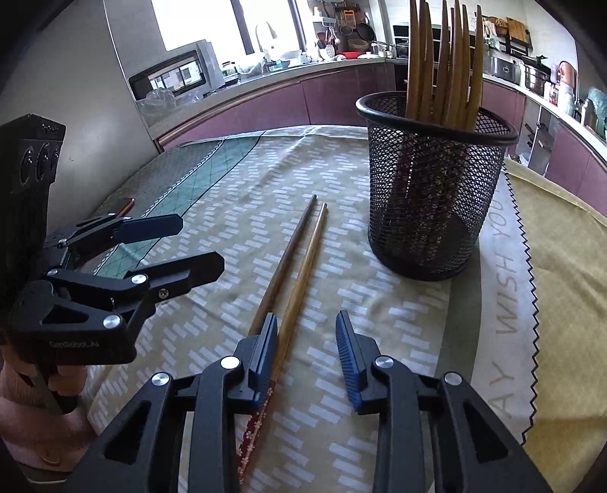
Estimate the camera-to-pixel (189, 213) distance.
Estimated at 240 mm.
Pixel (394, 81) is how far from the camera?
Close to 1527 mm.
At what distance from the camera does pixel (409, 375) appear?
Roughly 68 mm from the viewpoint.
